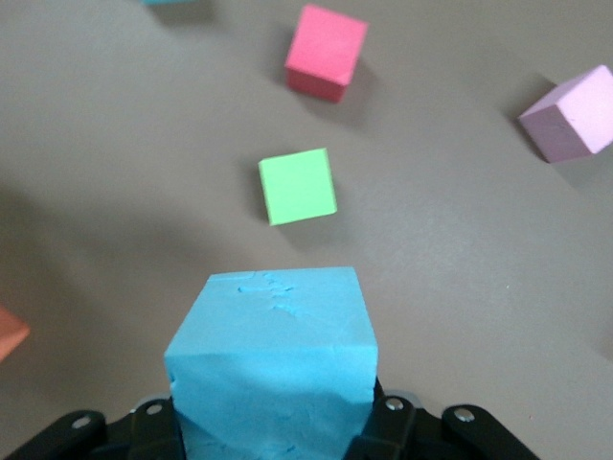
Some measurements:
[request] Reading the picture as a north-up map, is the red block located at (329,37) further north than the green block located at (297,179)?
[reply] yes
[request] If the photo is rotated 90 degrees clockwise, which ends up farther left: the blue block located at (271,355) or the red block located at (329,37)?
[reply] the blue block
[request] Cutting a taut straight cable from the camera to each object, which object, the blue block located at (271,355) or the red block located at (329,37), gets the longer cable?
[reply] the red block
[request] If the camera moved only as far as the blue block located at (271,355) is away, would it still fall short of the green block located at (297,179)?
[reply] yes
